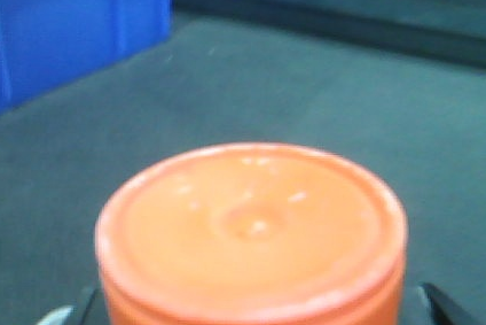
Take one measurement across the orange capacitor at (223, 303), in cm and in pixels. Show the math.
Physical size ~ 3.7 cm
Edge pixels: (107, 303), (398, 303)
Apparent size = 398 - 107 = 291 px
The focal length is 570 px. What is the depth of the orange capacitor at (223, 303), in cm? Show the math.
Distance = focal length * physical size / apparent size = 570 * 3.7 / 291 = 7.2 cm
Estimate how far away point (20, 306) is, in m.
0.349
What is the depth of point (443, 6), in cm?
81.7
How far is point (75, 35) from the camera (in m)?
0.645
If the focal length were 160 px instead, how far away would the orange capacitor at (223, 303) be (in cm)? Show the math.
Distance = focal length * physical size / apparent size = 160 * 3.7 / 291 = 2.0 cm
